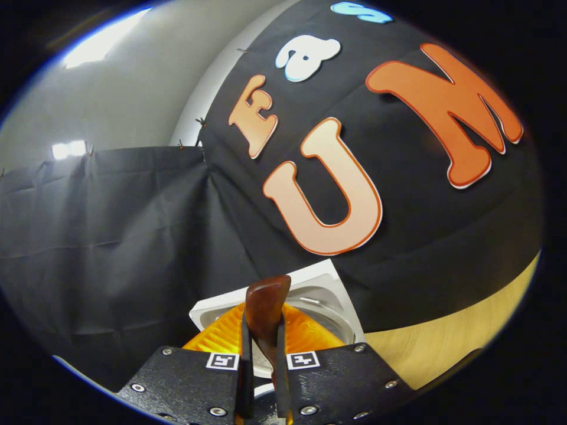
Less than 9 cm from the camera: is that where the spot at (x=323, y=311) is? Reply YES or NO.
NO
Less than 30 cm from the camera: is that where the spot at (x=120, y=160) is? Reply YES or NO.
NO
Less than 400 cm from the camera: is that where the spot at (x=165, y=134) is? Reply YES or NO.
YES
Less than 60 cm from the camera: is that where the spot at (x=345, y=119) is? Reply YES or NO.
YES
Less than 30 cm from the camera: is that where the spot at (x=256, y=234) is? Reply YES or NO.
NO
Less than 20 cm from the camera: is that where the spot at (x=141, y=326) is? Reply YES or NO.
NO
